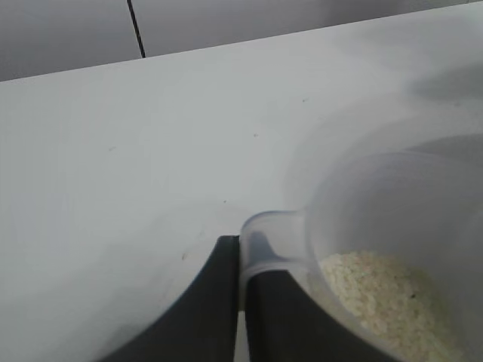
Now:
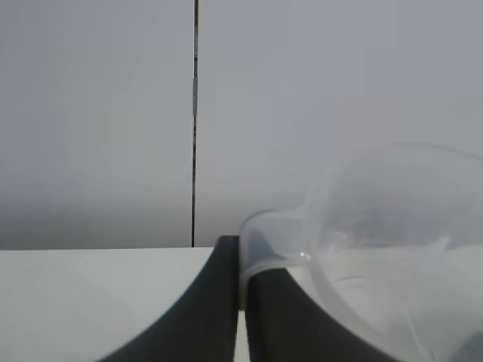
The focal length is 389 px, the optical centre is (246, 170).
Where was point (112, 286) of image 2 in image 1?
[39, 115]
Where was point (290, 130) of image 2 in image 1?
out of view
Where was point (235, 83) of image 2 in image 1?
out of view
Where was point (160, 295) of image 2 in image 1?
[106, 115]
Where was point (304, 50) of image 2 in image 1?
out of view
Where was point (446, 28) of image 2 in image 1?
out of view
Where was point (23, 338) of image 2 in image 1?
out of view
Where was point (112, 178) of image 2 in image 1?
out of view
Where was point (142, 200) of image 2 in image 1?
[63, 14]
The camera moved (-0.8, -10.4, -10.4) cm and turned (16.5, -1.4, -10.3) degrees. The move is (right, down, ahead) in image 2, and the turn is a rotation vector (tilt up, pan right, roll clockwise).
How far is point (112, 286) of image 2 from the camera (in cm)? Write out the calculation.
In image 1: (39, 115)
Lens distortion: small
With the camera's turn undone = (39, 115) rotated by (-16.5, 1.4, 10.3) degrees = (56, 193)
Parallax in y = 193 − 286 = -93 px
Pixels from centre = 193 − 170 = 23 px
Depth = (focal length × move down − pixels from centre × move ahead) ÷ parallax = (389 × (-10.4) − 23 × (-10.4)) ÷ (-93) = (-4045.6 − (-239.2)) ÷ (-93) = -3806.4 ÷ (-93) = 40.9 cm
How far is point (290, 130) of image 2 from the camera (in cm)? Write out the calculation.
In image 1: out of view, so can't triangulate
Depth by eye ≈ 50.8 cm
